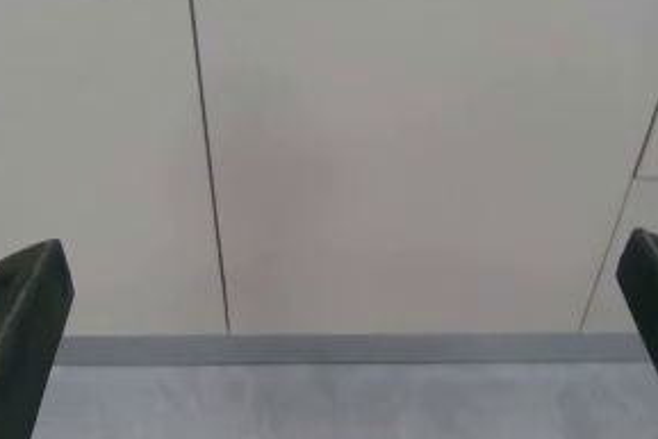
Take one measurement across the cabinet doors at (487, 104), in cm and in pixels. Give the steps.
Physical span ≈ 41.7 cm
Opposite edges: (206, 104), (656, 104)
Span in pixels = 656 − 206 = 450 px
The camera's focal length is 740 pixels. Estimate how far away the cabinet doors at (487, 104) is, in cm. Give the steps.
Distance from the camera = focal length × physical span / span in pixels = 740 × 41.7 / 450 = 68.6 cm
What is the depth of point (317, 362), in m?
1.02
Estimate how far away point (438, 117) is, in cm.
68.6
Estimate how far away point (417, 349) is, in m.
1.01
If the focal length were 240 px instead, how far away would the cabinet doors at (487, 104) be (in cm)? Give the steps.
Distance from the camera = focal length × physical span / span in pixels = 240 × 41.7 / 450 = 22.2 cm
